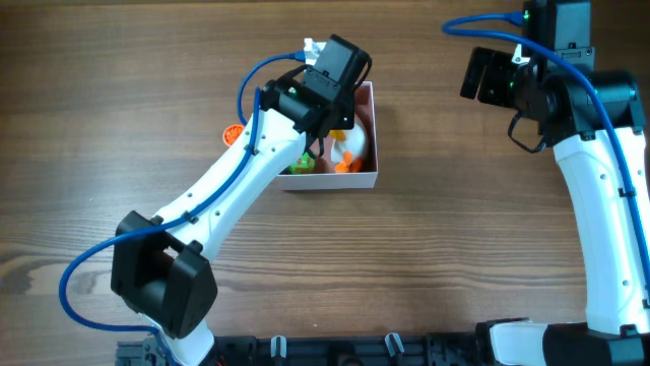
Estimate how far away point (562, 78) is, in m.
0.431
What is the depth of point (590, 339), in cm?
40.3
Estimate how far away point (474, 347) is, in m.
0.715
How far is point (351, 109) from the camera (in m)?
0.699
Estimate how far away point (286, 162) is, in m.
0.524
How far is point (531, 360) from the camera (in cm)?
57.1
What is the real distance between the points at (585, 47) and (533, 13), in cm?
6.2
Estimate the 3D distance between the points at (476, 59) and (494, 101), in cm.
6.0
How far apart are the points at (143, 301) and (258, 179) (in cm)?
16.7
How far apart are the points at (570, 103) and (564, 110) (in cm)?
1.2
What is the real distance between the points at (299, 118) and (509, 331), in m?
0.410
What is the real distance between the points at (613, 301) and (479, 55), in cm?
34.7
